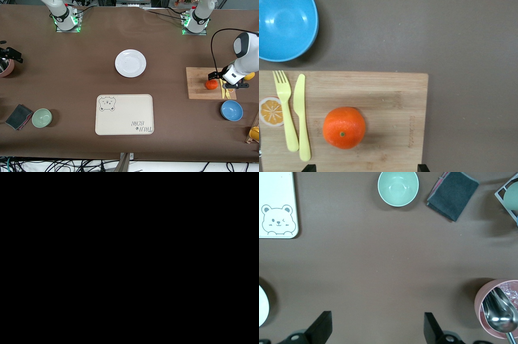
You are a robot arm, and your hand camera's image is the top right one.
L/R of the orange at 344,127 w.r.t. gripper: left
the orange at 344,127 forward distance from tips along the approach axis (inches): 5
